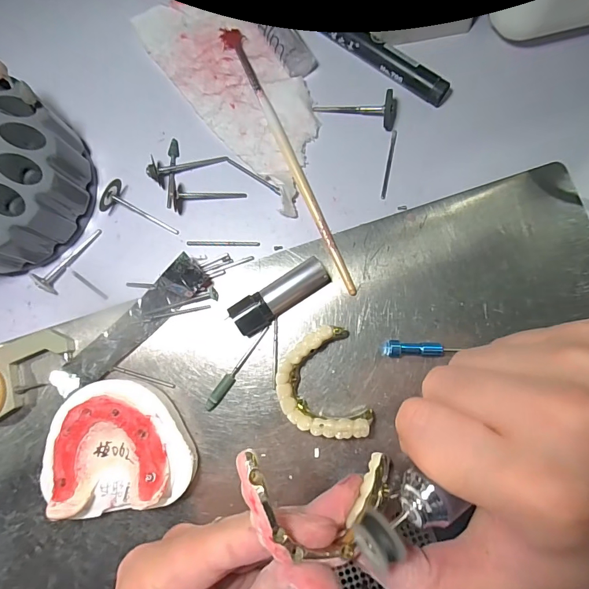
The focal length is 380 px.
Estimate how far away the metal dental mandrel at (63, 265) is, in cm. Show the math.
Opposite edges: (30, 278), (102, 231)
Actual size across the view: about 5.1 cm
Size in the image = sqrt((102 - 30)^2 + (278 - 231)^2) = 86 px
Depth = focal length * actual size / size in the image = 380 * 5.1 / 86 = 22.5 cm
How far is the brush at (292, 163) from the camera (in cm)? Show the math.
Opposite edges: (225, 28), (356, 291)
Actual size across the view: about 17.9 cm
Size in the image = sqrt((356 - 225)^2 + (291 - 28)^2) = 294 px
Depth = focal length * actual size / size in the image = 380 * 17.9 / 294 = 23.1 cm
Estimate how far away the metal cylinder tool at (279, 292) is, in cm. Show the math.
Opposite edges: (235, 325), (325, 268)
Actual size across the view: about 6.1 cm
Size in the image = sqrt((325 - 235)^2 + (325 - 268)^2) = 107 px
Depth = focal length * actual size / size in the image = 380 * 6.1 / 107 = 21.7 cm
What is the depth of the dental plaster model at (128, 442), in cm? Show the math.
Opposite edges: (43, 454), (197, 454)
Actual size across the view: about 8.4 cm
Size in the image = 197 - 43 = 154 px
Depth = focal length * actual size / size in the image = 380 * 8.4 / 154 = 20.7 cm
